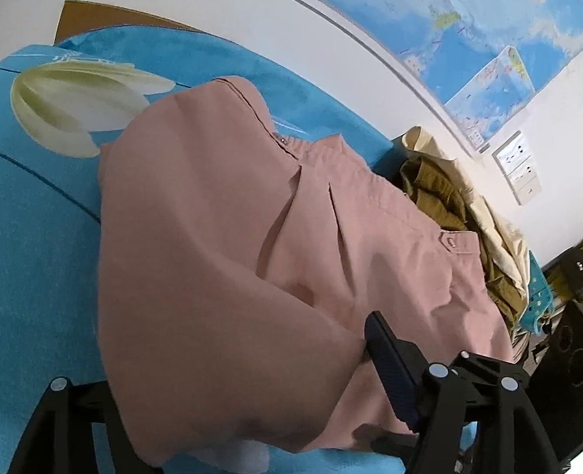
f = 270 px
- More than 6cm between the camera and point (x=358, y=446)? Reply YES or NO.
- YES
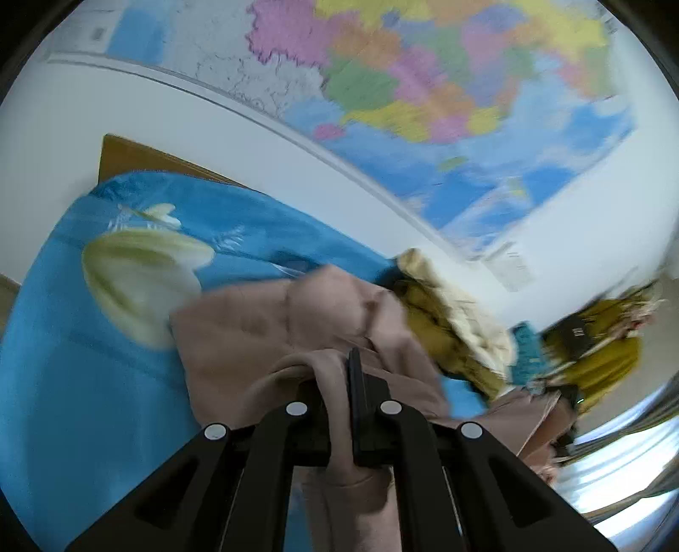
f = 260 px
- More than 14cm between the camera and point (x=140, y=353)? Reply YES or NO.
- YES
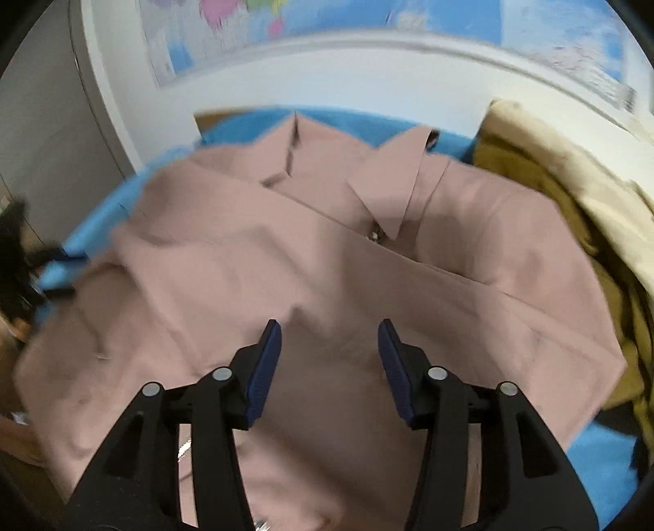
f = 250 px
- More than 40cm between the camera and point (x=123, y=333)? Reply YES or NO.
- NO
